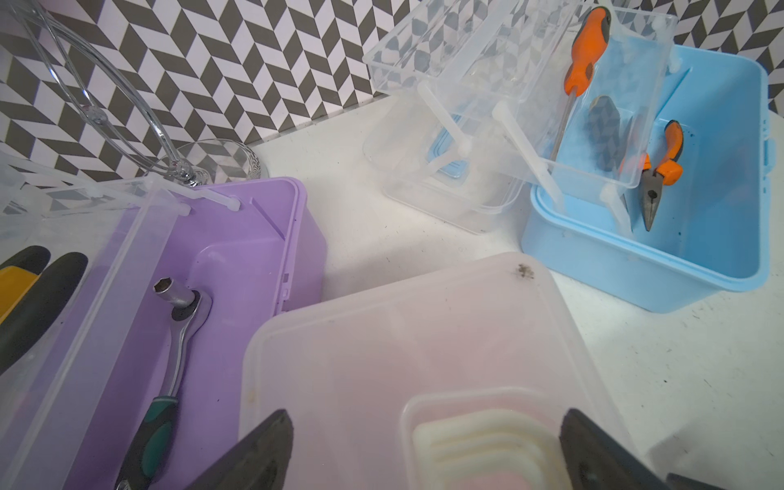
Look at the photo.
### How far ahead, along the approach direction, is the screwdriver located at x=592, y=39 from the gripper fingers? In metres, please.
0.256m from the fingertips.

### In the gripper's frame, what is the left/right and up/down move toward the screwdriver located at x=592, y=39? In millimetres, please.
You'd move 174mm to the right and 143mm up.

